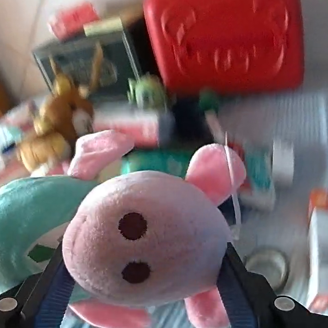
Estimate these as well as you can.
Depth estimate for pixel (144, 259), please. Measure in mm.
Roughly 96mm.
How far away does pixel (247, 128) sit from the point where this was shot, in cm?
46.2cm from the camera.
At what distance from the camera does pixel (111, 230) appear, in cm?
Roughly 9.5cm from the viewpoint.
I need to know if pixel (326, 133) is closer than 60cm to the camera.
Yep
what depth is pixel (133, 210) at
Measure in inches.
Depth: 3.8in.
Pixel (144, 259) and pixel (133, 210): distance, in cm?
About 1.8cm apart.
